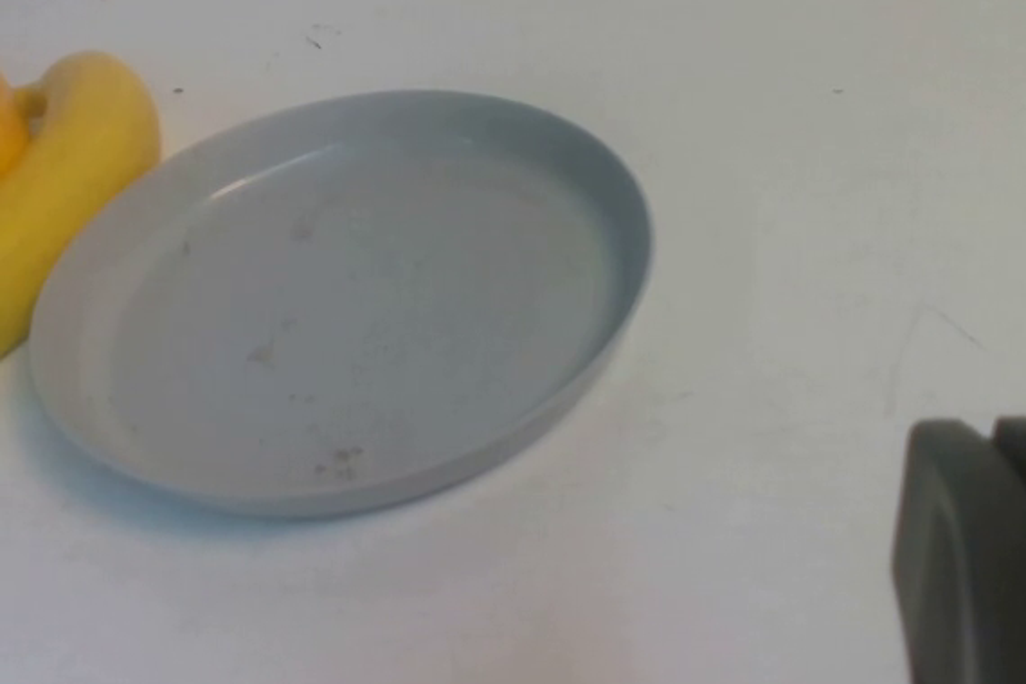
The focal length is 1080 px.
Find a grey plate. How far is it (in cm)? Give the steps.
Location: (344, 297)
Endpoints: (35, 389), (651, 225)
Span in the image = √((651 − 35)² + (389 − 225)²) = 637 px
Real span ≈ 18.6 cm
Depth = focal length × real span ÷ span in the image = 1080 × 18.6 ÷ 637 = 31.5 cm
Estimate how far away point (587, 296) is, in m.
0.332
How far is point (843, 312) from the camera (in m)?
0.323
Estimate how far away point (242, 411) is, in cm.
31.1
